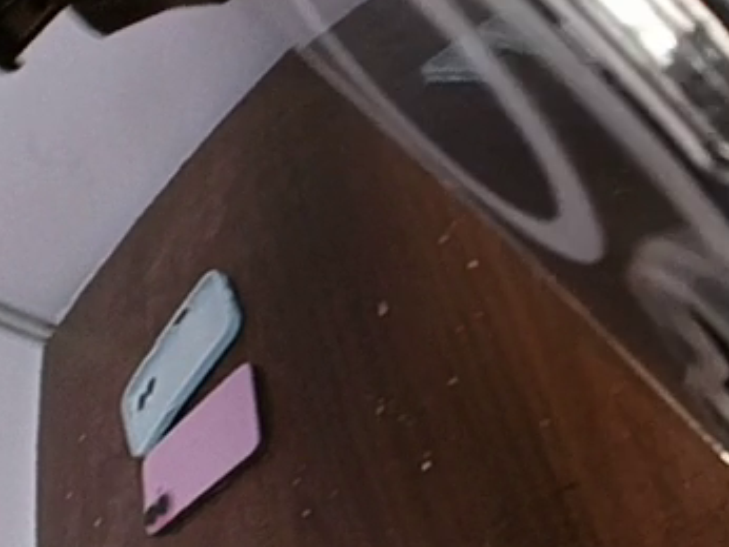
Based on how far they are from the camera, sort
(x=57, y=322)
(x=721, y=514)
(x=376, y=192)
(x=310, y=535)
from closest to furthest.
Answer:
(x=721, y=514) → (x=310, y=535) → (x=376, y=192) → (x=57, y=322)

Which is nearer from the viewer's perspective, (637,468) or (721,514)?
(721,514)

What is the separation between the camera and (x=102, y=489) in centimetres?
59.0

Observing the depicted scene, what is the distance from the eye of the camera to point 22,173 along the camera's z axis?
2.523 ft

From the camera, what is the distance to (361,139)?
1.656ft

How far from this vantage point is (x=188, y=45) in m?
0.708

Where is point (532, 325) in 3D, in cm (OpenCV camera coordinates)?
(7.9, 2.4, 32.7)

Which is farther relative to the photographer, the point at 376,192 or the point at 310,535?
the point at 376,192

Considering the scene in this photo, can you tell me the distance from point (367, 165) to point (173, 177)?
0.333m

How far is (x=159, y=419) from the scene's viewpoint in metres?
0.540

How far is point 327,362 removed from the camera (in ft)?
1.394

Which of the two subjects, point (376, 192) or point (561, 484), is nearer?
point (561, 484)

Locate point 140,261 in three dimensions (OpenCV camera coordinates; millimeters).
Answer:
(-232, -16, 715)

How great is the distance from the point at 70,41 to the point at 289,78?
24.5 cm

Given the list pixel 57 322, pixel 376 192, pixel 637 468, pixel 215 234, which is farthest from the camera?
pixel 57 322

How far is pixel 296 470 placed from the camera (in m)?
0.407

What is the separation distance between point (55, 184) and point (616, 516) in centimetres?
73.6

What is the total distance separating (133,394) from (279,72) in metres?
0.320

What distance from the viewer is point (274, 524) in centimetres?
40.2

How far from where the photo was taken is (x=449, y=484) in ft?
1.060

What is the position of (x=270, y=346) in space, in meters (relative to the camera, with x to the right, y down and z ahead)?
(-0.064, 0.048, 0.477)

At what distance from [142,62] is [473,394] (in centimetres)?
55.2

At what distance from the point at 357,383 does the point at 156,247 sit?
372 millimetres
